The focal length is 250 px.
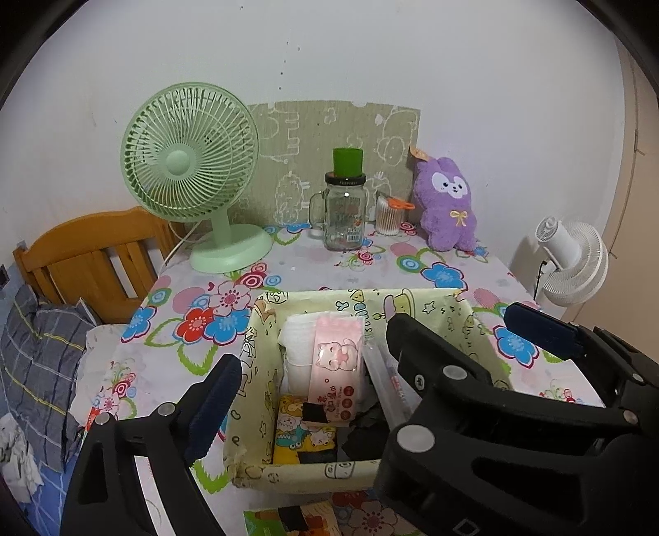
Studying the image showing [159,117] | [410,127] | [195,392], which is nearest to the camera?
[195,392]

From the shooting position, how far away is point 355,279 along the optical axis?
0.408 meters

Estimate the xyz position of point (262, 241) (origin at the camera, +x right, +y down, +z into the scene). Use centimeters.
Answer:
(-13.6, -9.1, 47.8)

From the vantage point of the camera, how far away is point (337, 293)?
0.731 feet

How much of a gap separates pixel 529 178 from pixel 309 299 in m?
0.774

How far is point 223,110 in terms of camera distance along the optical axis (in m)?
0.243

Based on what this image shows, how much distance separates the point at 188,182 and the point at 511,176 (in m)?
0.771

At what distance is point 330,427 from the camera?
0.188m

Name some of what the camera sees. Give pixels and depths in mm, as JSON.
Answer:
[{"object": "purple plush rabbit", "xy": [446, 205], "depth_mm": 457}, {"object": "yellow cartoon pack", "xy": [304, 432], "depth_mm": 182}, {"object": "pale yellow cartoon-print fabric bin", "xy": [246, 363], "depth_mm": 166}, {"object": "pink tissue pack", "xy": [338, 363], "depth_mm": 202}]

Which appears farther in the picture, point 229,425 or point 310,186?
point 310,186

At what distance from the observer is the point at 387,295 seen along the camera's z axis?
225mm

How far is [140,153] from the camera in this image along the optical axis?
0.785 feet

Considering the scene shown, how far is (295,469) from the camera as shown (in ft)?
0.355

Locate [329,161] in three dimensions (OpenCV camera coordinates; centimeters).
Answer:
(-0.5, -27.3, 50.1)

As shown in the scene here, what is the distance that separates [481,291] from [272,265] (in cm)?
37.0

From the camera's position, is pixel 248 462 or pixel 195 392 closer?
pixel 195 392

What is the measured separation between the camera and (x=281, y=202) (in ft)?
1.791

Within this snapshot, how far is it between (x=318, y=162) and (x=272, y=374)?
0.449 m
